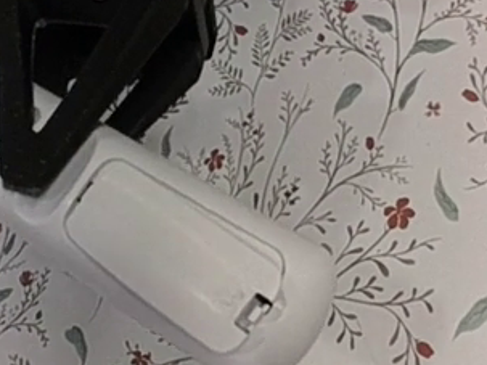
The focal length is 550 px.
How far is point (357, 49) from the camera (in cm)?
35.2
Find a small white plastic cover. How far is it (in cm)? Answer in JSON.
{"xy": [140, 229], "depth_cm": 14.7}
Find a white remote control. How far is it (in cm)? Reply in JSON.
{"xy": [237, 290], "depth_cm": 13.7}
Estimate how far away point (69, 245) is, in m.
0.151
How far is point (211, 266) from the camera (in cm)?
14.0
